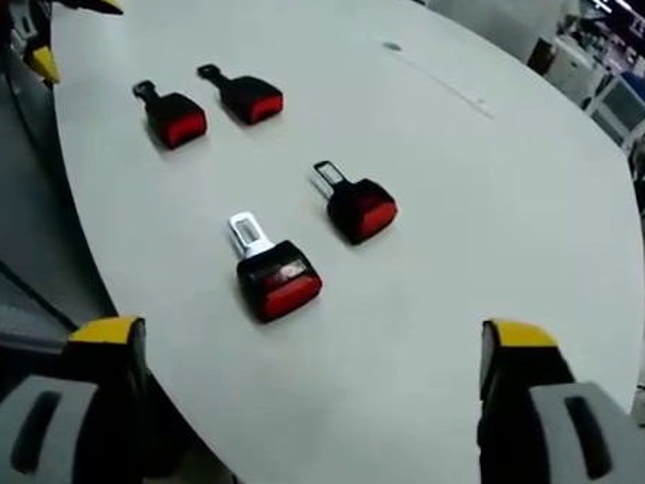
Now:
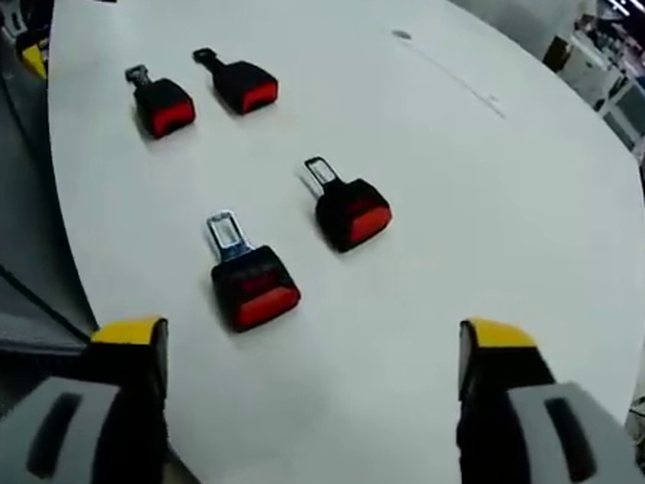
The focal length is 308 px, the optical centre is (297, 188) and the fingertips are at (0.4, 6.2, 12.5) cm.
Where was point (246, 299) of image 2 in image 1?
[272, 289]
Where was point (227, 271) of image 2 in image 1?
[251, 265]
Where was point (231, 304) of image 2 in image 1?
[257, 296]
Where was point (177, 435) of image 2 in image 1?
[209, 425]
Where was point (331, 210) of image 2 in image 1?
[342, 207]
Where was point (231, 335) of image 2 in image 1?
[258, 325]
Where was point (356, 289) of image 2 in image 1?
[370, 279]
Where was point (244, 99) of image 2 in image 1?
[252, 110]
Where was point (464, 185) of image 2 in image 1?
[460, 183]
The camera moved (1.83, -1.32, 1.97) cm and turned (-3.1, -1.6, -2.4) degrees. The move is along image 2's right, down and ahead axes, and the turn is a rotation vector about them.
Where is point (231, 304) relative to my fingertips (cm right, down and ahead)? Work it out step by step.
In image 1: (257, 296)
Lens distortion: too large to triangulate
Depth ≈ 18.1 cm
Right of the camera ≈ -4.2 cm
Down from the camera ≈ 7.3 cm
Offset = (right, down, depth) − fingertips = (-4.2, 7.3, 18.1) − (0.4, 6.2, 12.5) = (-4.6, 1.1, 5.6) cm
Between the fingers? no
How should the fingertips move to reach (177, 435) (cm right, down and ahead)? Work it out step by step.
In image 1: (209, 425)
Lens distortion: too large to triangulate
Depth ≈ 13.8 cm
Right of the camera ≈ -7.7 cm
Down from the camera ≈ 15.8 cm
Offset = (right, down, depth) − fingertips = (-7.7, 15.8, 13.8) − (0.4, 6.2, 12.5) = (-8.1, 9.6, 1.3) cm
Between the fingers? no
